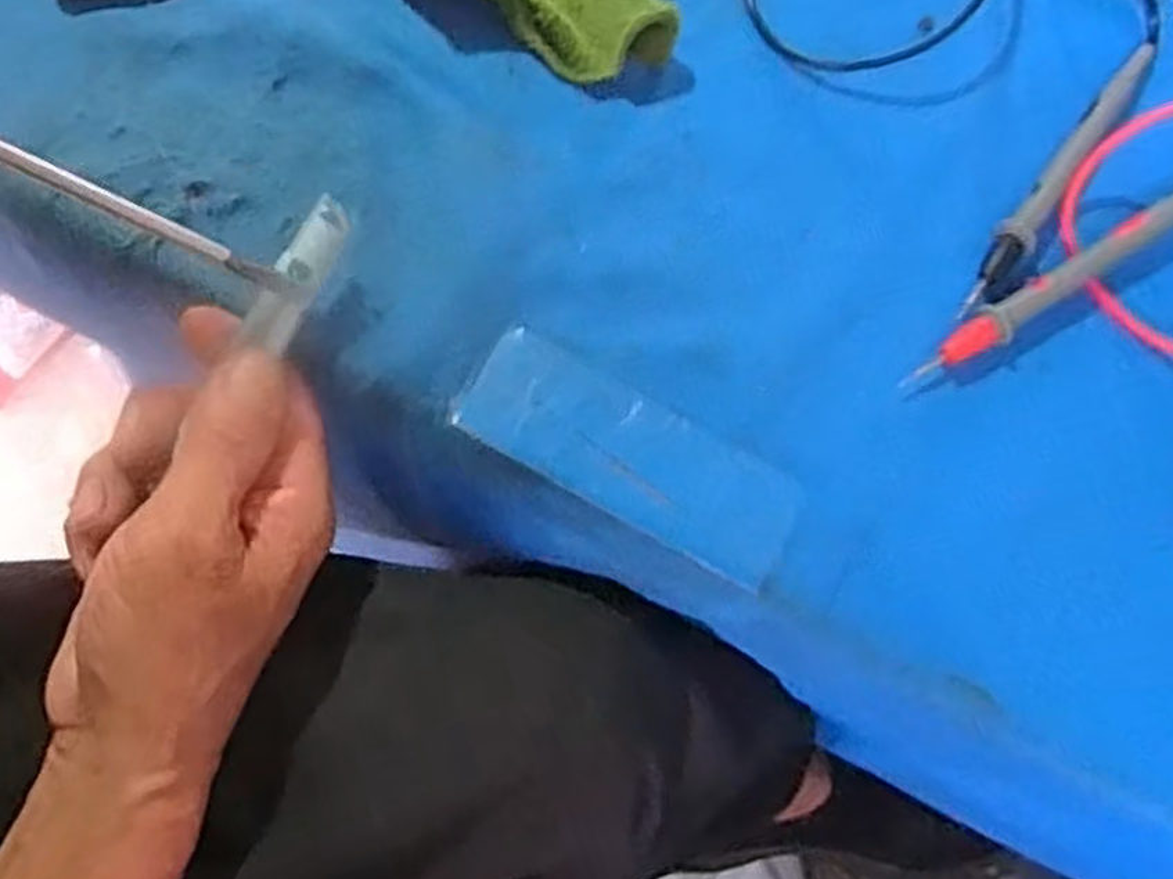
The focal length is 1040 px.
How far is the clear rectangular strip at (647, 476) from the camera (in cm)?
34.3
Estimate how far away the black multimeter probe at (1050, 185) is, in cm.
38.3
